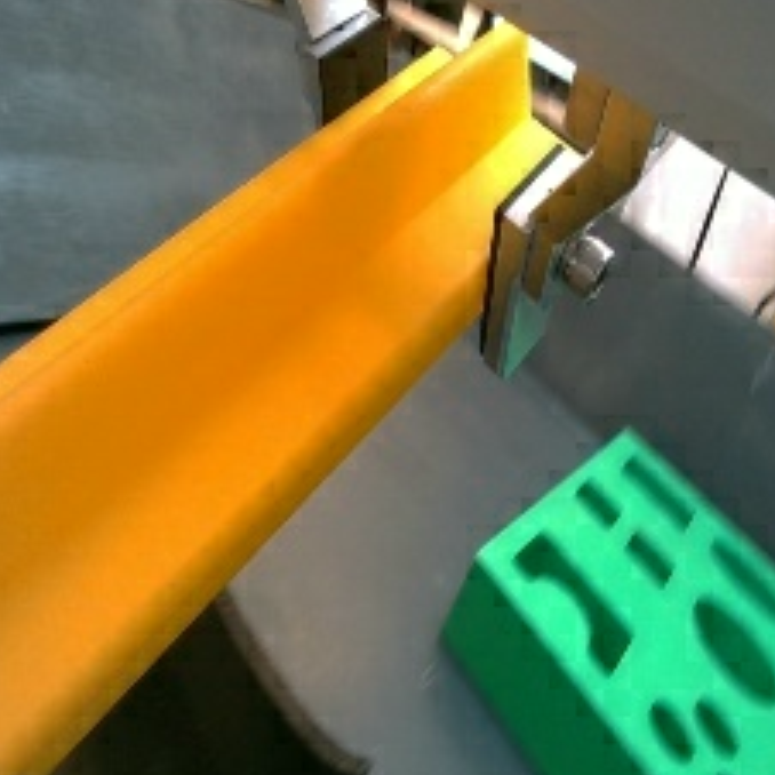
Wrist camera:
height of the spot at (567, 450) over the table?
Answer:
It's 0 millimeters up.
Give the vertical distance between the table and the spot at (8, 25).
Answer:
It's 105 millimeters up.
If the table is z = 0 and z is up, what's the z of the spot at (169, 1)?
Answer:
It's 133 millimeters up.
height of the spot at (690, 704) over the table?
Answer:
It's 51 millimeters up.
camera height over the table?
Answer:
The camera is at 226 millimeters.
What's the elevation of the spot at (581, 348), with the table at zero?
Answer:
It's 47 millimeters up.
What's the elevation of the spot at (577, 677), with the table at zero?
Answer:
Its height is 50 millimeters.
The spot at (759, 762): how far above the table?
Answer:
Its height is 51 millimeters.
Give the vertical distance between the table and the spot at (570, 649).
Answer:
Its height is 50 millimeters.
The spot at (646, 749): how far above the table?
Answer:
Its height is 51 millimeters.
